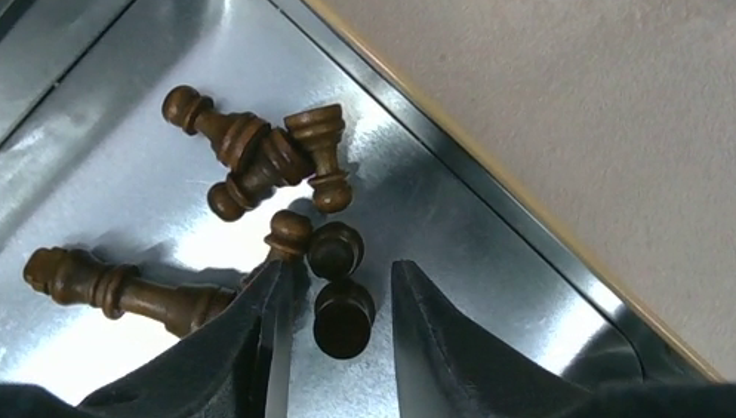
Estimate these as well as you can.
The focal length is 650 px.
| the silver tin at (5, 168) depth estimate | 0.176 m |
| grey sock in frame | no |
